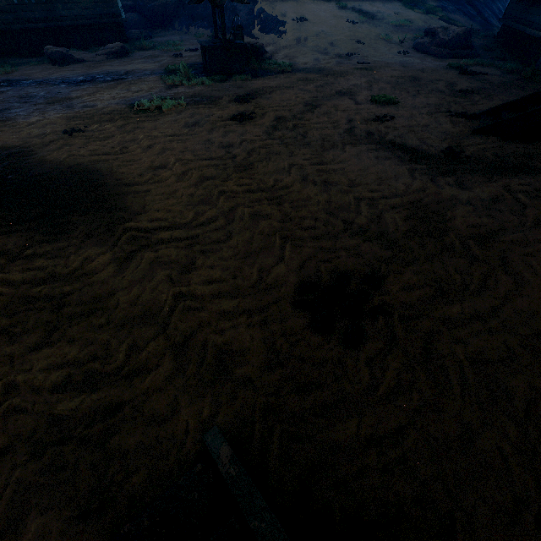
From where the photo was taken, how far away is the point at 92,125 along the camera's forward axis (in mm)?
5871

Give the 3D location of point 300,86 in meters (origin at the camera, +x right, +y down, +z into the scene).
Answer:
(0.91, -5.55, 8.17)

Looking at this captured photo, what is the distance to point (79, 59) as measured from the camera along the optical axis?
36.3ft

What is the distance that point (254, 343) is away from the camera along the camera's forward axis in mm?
2314

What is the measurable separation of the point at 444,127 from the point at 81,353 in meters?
7.48

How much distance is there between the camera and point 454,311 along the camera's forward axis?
233cm

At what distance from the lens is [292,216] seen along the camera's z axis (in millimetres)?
3582

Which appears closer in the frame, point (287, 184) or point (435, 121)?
point (287, 184)

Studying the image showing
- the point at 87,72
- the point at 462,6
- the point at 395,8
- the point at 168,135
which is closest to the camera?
the point at 168,135

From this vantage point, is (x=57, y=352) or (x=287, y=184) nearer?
(x=57, y=352)

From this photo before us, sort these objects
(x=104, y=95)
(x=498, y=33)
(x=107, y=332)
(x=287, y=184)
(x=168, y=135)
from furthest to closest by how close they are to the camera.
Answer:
(x=498, y=33) > (x=104, y=95) > (x=168, y=135) > (x=287, y=184) > (x=107, y=332)

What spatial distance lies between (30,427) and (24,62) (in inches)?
612

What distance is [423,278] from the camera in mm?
2648

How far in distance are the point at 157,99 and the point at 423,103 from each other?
6845mm

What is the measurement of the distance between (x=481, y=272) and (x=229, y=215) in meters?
2.89

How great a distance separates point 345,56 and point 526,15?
7925 millimetres

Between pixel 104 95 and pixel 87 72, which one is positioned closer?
pixel 104 95

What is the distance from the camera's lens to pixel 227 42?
9.30m

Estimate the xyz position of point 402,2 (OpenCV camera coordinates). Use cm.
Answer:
(966, -1953, 1975)

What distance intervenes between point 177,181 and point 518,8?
19.3 metres

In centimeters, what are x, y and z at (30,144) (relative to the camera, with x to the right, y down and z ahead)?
(-460, -243, 519)

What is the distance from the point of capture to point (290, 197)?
394cm

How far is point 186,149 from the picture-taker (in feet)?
16.8
